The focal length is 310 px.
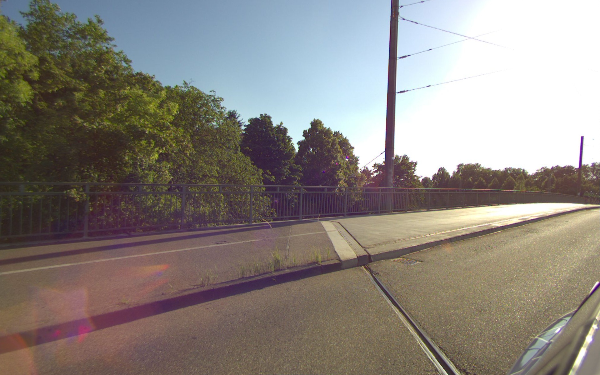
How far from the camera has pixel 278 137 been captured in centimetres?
3585

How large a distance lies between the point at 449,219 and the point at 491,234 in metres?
2.37

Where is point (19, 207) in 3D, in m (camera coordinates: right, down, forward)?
(-6.11, 0.51, 6.85)

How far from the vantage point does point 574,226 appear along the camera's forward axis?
12.7 metres

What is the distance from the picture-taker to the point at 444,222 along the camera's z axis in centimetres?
1131

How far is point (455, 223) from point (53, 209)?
1205 cm

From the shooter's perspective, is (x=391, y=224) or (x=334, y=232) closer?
(x=334, y=232)

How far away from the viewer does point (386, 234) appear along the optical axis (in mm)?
8460

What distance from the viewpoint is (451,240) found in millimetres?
8690

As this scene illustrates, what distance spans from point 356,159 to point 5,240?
2519 inches

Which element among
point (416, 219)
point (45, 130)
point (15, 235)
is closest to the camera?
point (15, 235)

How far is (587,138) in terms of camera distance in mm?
52803

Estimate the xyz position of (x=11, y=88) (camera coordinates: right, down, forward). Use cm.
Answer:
(-847, -274, 925)

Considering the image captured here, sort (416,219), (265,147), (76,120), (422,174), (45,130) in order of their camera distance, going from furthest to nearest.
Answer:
(422,174), (265,147), (416,219), (45,130), (76,120)

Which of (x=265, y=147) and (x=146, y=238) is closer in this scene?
(x=146, y=238)

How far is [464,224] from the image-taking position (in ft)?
36.3

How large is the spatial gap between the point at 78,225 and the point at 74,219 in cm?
16

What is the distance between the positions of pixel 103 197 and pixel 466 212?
1607 cm

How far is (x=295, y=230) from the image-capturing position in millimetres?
8688

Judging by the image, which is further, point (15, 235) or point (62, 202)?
point (62, 202)

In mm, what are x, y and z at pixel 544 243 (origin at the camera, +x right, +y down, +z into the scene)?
(6960, 1604, 8686)

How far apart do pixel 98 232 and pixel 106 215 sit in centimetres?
56

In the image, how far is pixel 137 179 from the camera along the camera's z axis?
8.00 metres
